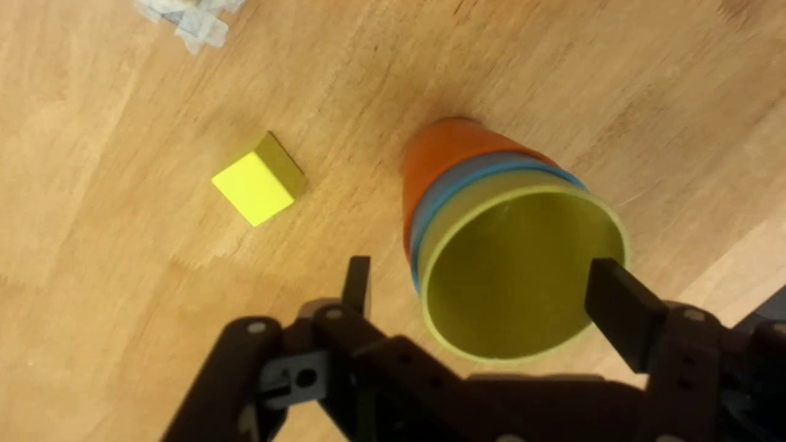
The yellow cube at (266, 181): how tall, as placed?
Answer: In this pose, the height of the yellow cube at (266, 181) is 0.029 m.
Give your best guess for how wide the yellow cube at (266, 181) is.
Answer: The true width of the yellow cube at (266, 181) is 0.039 m.
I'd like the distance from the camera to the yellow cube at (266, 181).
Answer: The yellow cube at (266, 181) lies at roughly 0.232 m from the camera.
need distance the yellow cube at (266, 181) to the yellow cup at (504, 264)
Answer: The segment joining the yellow cube at (266, 181) and the yellow cup at (504, 264) has a length of 0.129 m.
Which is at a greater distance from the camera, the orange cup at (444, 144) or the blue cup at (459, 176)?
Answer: Between the orange cup at (444, 144) and the blue cup at (459, 176), the more distant from the lens is the orange cup.
